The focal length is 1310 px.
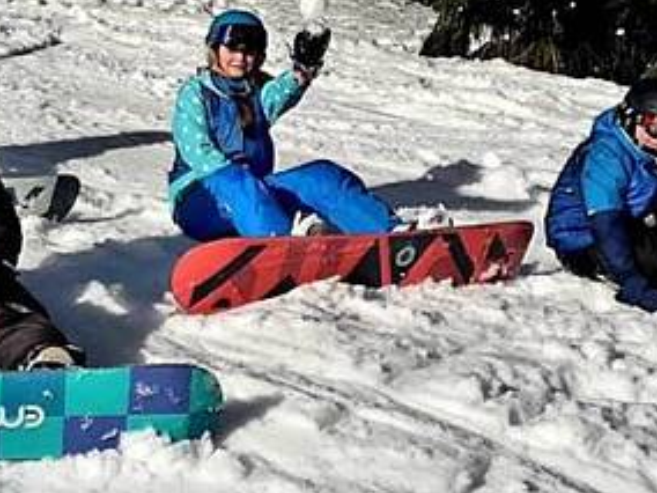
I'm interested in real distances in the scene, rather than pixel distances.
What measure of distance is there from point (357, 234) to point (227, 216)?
658 millimetres

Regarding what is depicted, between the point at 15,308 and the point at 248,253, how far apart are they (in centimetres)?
112

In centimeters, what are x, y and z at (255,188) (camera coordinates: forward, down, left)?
(592, -26, 33)

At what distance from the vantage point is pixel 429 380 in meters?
4.69

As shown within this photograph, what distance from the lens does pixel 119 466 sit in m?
3.67

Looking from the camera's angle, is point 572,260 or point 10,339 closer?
point 10,339

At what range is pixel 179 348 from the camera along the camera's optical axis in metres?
4.86

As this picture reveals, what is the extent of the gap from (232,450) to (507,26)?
10850 mm

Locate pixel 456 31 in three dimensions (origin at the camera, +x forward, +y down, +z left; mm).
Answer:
(14328, -2316, -1354)

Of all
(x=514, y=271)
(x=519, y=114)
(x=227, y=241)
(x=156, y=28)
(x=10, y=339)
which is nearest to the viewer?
(x=10, y=339)

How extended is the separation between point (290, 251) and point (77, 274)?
103 cm

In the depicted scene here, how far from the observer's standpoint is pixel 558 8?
13.6 metres

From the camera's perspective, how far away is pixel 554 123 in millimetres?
10499

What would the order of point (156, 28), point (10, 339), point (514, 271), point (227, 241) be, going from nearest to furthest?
point (10, 339), point (227, 241), point (514, 271), point (156, 28)

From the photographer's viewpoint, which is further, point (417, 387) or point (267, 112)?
point (267, 112)

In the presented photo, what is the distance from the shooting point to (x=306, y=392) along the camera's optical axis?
4.47 meters

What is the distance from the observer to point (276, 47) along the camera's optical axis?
1399cm

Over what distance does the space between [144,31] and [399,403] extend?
971 centimetres

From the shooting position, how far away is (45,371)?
369 cm

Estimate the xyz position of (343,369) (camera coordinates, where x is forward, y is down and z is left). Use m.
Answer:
(4.74, 0.43, -0.05)

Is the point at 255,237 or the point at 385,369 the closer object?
the point at 385,369

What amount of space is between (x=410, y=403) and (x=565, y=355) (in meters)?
0.88

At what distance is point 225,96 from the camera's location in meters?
6.29
